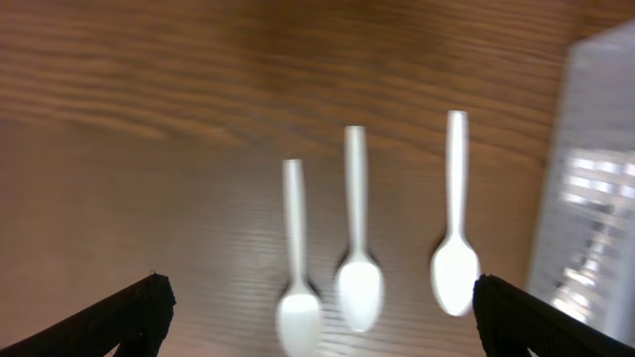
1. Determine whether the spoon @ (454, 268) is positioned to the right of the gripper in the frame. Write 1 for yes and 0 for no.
1
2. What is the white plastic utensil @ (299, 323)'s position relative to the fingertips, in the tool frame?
The fingertips need to go 16 millimetres left, 155 millimetres down and 117 millimetres forward.
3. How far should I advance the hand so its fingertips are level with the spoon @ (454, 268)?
139 millimetres forward.
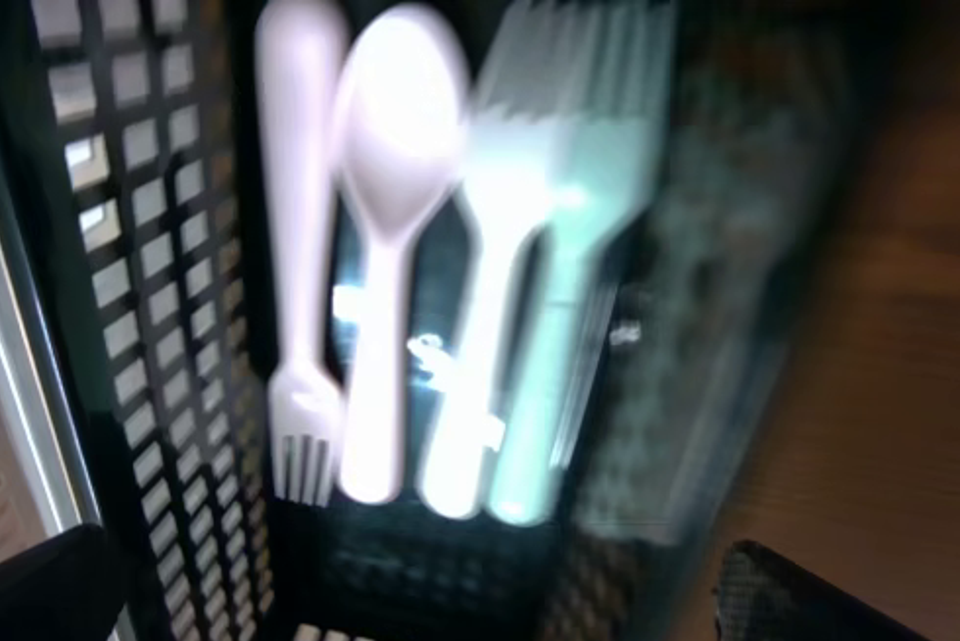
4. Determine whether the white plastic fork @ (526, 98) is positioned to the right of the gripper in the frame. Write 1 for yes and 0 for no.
1
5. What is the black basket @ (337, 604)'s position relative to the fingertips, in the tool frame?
The fingertips need to go 33 millimetres left, 138 millimetres down and 127 millimetres forward.
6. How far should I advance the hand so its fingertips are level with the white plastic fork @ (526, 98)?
89 millimetres forward.
